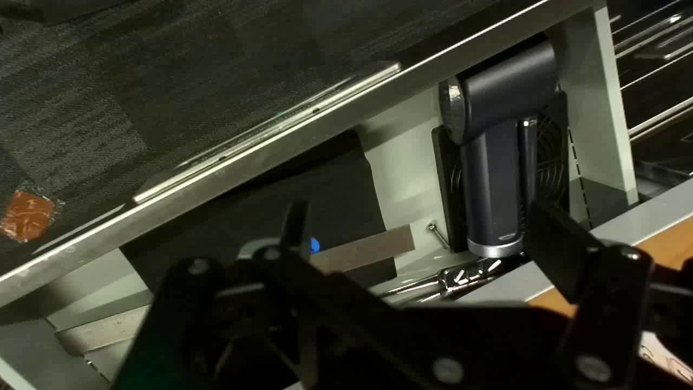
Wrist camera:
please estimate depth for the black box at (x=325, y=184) Approximately 30.9 cm.
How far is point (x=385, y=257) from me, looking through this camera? It's 33.9 cm away.
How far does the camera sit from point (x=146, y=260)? The depth is 29.5 cm.
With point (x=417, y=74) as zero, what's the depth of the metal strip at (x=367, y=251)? Estimated 8.9 cm.
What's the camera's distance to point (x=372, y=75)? 25.3 cm from the camera.
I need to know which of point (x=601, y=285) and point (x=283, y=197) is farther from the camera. Farther: point (x=283, y=197)
